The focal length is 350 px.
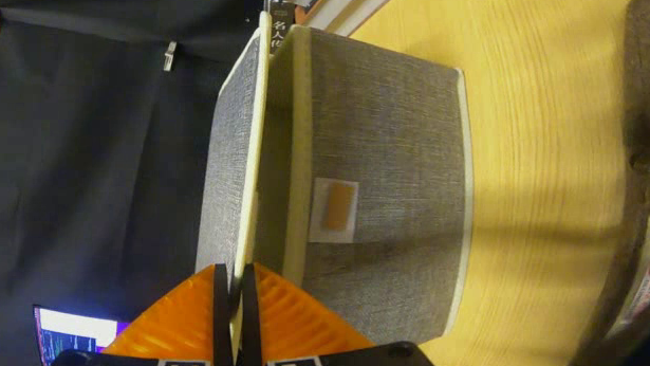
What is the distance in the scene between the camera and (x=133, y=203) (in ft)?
3.320

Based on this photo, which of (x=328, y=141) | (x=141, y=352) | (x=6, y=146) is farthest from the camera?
(x=6, y=146)

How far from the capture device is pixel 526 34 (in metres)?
0.229

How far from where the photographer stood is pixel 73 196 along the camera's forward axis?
927 mm

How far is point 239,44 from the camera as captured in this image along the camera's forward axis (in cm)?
107.6

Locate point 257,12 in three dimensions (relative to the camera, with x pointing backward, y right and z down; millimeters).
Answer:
(-927, -186, -596)

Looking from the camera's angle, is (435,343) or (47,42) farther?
(47,42)

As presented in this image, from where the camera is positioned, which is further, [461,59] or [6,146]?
[6,146]

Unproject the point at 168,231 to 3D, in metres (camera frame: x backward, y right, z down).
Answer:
(-1.049, -0.497, 0.197)

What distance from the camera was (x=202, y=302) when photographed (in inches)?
4.30

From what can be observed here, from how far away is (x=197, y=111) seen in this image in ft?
3.634

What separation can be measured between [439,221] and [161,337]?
0.219 metres

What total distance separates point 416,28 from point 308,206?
0.929 feet

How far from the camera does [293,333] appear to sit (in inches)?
3.77

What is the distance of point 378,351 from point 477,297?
0.788ft

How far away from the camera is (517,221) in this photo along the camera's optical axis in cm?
25.0

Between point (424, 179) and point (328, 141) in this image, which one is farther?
point (424, 179)

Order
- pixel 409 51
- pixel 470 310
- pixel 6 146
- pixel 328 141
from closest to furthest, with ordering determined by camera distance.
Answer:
pixel 328 141, pixel 470 310, pixel 409 51, pixel 6 146

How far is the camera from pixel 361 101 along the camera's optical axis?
0.215 m

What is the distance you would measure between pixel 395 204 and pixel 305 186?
0.071 meters

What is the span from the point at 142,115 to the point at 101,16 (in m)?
0.447

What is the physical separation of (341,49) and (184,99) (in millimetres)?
1040

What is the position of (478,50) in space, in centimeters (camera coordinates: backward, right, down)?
(-27.9, 15.0, -12.9)
